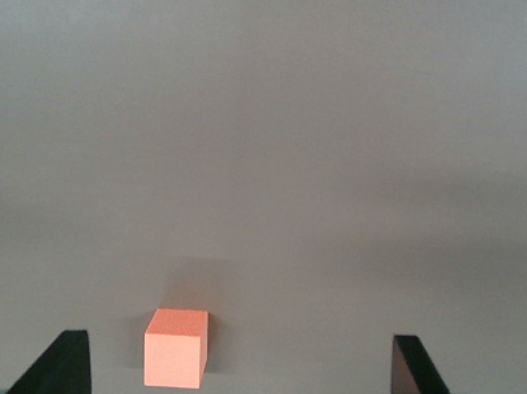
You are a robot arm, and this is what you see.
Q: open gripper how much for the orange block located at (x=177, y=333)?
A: I'd say 6.6 centimetres.
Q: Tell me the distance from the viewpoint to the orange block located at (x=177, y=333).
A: I'd say 55.7 centimetres.
